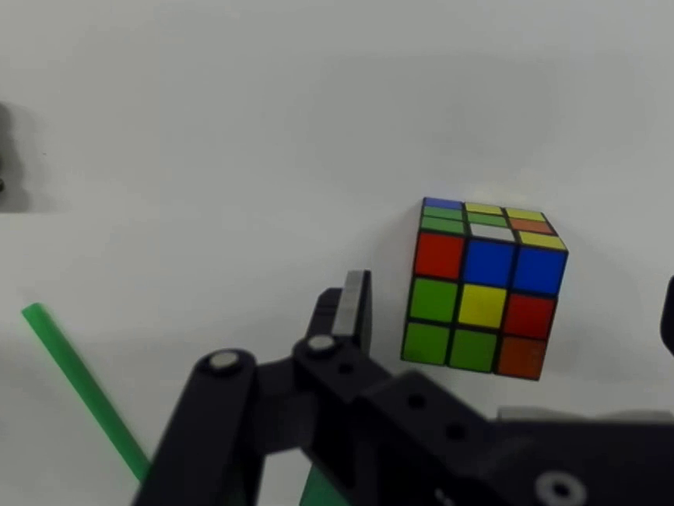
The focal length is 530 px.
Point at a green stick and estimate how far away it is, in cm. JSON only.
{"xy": [47, 331], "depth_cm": 26.8}
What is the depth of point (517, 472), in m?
0.072
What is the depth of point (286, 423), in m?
0.112
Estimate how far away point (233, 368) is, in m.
0.107
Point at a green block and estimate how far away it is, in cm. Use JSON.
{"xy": [472, 354], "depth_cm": 20.1}
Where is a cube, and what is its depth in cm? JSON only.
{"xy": [489, 262], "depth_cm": 19.0}
